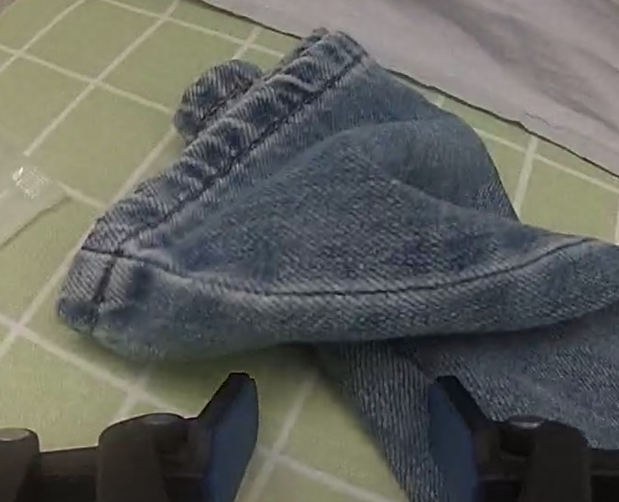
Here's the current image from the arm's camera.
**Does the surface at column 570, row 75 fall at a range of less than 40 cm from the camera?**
yes

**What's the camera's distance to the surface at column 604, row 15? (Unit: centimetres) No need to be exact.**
24

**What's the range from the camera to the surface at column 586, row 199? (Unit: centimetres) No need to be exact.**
23

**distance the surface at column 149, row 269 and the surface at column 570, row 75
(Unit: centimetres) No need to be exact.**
18

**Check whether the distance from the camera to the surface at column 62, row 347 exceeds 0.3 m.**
no

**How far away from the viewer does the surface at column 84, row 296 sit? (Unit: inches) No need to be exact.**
6

